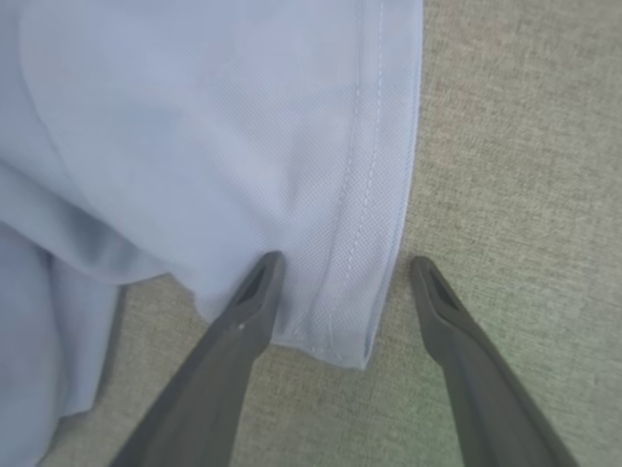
distance from the spot at (532, 120) to the spot at (379, 224), in millimeters? Use a full sentence.
The distance of the spot at (532, 120) from the spot at (379, 224) is about 60 mm.
If I'm looking through this camera, how far away is the spot at (269, 235), in millimeters? Use a full sentence.
The spot at (269, 235) has a depth from the camera of 110 mm.
Work out how far the spot at (532, 120) is from the camera's viewpoint. (Unit: millimeters) Use a full sentence.
The camera is separated from the spot at (532, 120) by 97 mm.
Is the spot at (137, 394) in excess of 200 mm from the lens? (yes/no)
No
How far from the camera would you say the spot at (379, 224) is, in millimeters? Use a full sentence.
The spot at (379, 224) has a depth from the camera of 99 mm.
Estimate the distance between the camera and the spot at (604, 155). (Unit: millimeters) Use a full sentence.
The estimated depth of the spot at (604, 155) from the camera is 93 mm.
How far is the spot at (426, 430) from me, looking through this camera, in millimeters? Use a full sentence.
From where the picture was taken, the spot at (426, 430) is about 95 mm away.
What's the depth to the spot at (166, 189), in millimeters? Use a full sentence.
The camera's distance to the spot at (166, 189) comes out to 109 mm.
